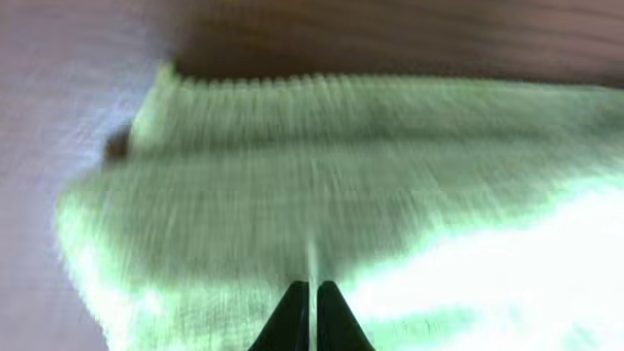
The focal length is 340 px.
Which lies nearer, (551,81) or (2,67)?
(2,67)

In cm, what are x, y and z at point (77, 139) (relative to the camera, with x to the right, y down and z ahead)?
(-6.3, -1.0, 8.9)

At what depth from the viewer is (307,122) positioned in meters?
0.09

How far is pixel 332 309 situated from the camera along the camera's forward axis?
73mm

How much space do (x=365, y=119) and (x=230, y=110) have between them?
3.8cm

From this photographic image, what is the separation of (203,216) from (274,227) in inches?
0.72

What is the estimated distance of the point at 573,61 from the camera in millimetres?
103

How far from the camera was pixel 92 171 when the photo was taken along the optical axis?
0.291ft

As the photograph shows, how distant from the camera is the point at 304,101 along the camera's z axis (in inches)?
3.63

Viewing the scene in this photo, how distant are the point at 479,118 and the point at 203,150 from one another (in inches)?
3.22

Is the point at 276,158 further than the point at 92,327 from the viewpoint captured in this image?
No

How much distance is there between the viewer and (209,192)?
8.4cm

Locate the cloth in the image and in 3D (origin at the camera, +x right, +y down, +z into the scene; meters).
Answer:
[319,179], at (0.002, 0.001, 0.089)

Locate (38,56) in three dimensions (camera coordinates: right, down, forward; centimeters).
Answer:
(-6.6, -2.9, 8.0)

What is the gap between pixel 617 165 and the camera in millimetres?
105

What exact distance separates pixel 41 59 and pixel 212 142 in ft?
0.15

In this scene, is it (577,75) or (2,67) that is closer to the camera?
(2,67)

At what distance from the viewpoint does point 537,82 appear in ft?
0.34
